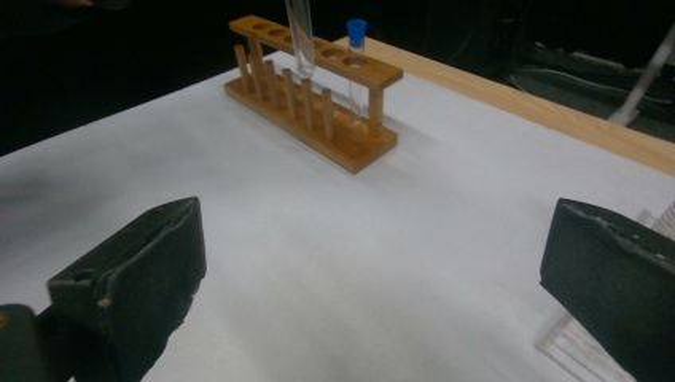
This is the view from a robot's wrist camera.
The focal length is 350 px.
Would you say the spot at <628, 40> or the spot at <19, 287> is farther from the camera? The spot at <628, 40>.
closest to cam between the spot at <358, 177> and the spot at <247, 261>? The spot at <247, 261>.
What's the depth to the spot at <519, 107>? About 453 mm.
So how far away from us is the spot at <527, 42> in this picture? About 1625 mm.
Please compute the straight-line distance between the spot at <513, 166> and the spot at <628, 40>. About 1960 mm.
Depth reading at the spot at <513, 166>? About 342 mm.
Taking depth into account, what's the distance between the spot at <519, 107> and the spot at <358, 177>? About 265 mm.
